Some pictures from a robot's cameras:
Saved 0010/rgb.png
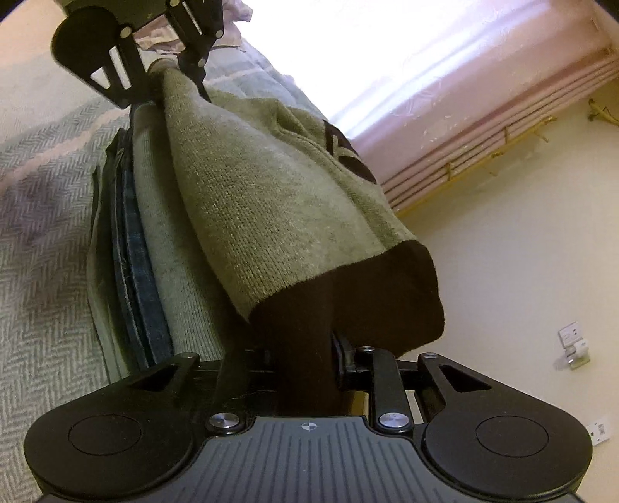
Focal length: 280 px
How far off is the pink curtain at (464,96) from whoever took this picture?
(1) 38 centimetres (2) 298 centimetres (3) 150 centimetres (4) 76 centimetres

(3) 150 centimetres

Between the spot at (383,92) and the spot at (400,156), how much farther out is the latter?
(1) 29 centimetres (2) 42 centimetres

(1) 29 centimetres

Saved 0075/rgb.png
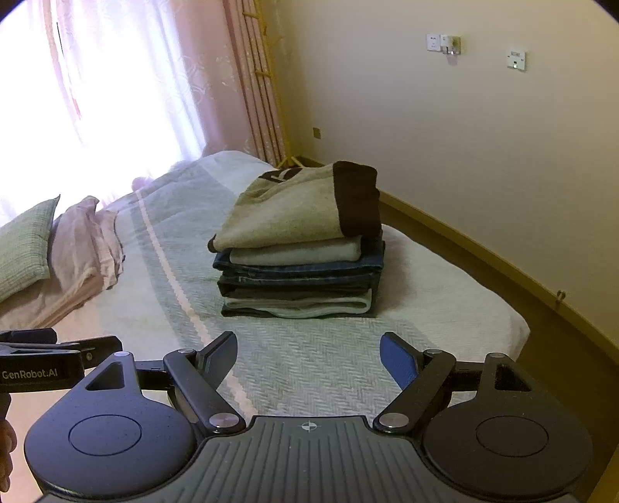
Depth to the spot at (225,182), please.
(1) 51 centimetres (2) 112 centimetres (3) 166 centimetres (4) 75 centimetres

(2) 112 centimetres

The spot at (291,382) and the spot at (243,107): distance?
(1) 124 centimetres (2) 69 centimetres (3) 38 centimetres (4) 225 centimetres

(4) 225 centimetres

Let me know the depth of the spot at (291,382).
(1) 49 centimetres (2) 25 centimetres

(1) 49 centimetres

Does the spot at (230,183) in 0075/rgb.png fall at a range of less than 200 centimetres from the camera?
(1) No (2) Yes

(2) Yes

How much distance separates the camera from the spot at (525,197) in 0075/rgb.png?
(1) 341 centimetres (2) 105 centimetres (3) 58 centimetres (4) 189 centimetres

(2) 105 centimetres

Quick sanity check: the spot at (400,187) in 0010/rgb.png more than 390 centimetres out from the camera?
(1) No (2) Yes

(1) No

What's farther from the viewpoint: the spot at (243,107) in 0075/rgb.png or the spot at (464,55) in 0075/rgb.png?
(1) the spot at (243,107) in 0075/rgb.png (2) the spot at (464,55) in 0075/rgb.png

(1) the spot at (243,107) in 0075/rgb.png

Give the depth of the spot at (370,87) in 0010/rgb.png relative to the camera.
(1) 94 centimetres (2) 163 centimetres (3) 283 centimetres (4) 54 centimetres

(2) 163 centimetres

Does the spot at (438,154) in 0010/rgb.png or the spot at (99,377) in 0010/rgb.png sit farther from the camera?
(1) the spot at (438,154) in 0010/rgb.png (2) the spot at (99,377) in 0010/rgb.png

(1) the spot at (438,154) in 0010/rgb.png

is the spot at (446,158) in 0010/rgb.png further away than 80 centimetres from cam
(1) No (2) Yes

(2) Yes

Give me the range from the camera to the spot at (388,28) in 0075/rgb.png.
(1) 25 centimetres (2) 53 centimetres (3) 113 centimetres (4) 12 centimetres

(3) 113 centimetres

